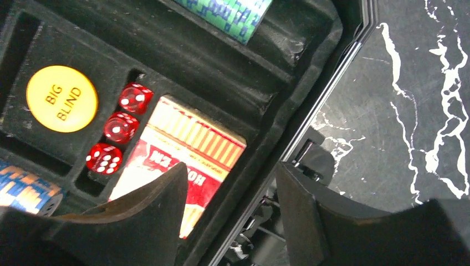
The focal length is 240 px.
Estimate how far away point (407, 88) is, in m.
0.199
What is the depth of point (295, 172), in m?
0.119
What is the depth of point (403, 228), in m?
0.042
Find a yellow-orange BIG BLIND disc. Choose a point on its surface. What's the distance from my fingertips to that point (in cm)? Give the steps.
Where the fingertips would meet: pixel (232, 166), depth ≈ 14.9 cm
Yellow-orange BIG BLIND disc: pixel (61, 91), depth ≈ 17.3 cm
Forward = object depth − fingertip depth = 17.3 − 14.9 = 2.4 cm
Right of the fingertips ≈ -12.5 cm
Down from the fingertips ≈ -5.1 cm
Straight-line distance = √(forward² + right² + down²) = √(2.4² + (-12.5)² + (-5.1)²) = 13.7 cm
